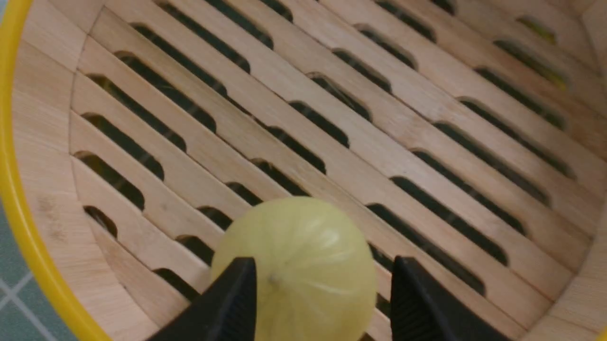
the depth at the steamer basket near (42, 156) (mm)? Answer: 163 mm
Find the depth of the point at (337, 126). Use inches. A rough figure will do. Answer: 7 in
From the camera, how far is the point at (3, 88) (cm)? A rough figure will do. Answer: 15 cm
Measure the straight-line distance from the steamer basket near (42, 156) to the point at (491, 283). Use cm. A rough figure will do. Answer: 17 cm
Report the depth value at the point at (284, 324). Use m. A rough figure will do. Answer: 0.13 m
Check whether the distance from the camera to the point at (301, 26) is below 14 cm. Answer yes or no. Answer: no
